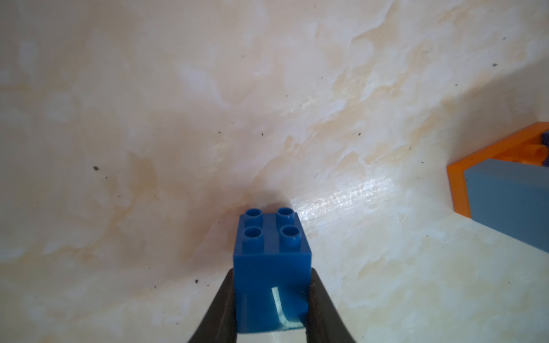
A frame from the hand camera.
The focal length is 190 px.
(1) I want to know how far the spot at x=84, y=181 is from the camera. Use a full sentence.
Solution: The estimated depth of the spot at x=84, y=181 from the camera is 9.6 centimetres.
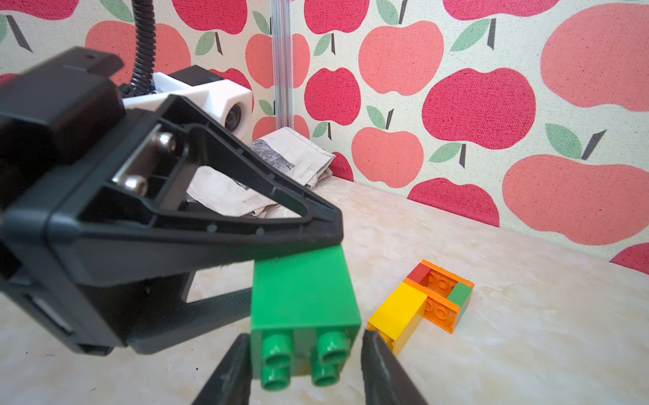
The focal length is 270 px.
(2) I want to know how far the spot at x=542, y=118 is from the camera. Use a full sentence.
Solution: The estimated depth of the spot at x=542, y=118 from the camera is 46.6 centimetres.
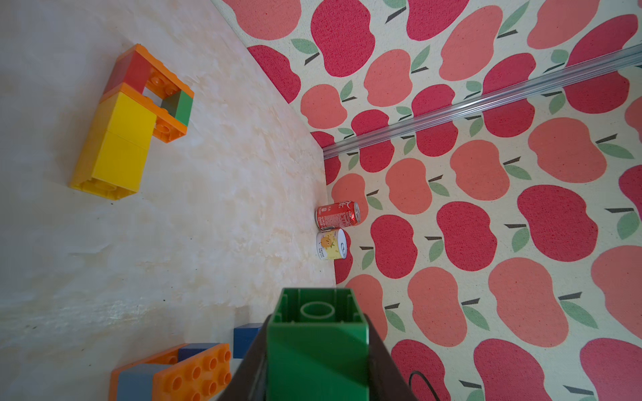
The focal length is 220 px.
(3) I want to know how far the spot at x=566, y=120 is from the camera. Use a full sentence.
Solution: The estimated depth of the spot at x=566, y=120 from the camera is 63.8 centimetres.
